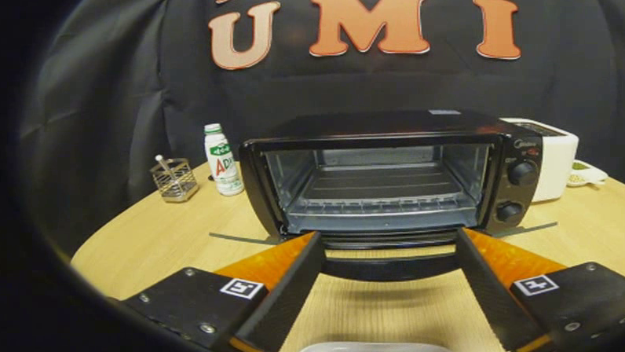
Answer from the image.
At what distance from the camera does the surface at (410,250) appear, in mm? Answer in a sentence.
The camera sees the surface at (410,250) at a depth of 335mm.
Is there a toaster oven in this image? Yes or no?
Yes.
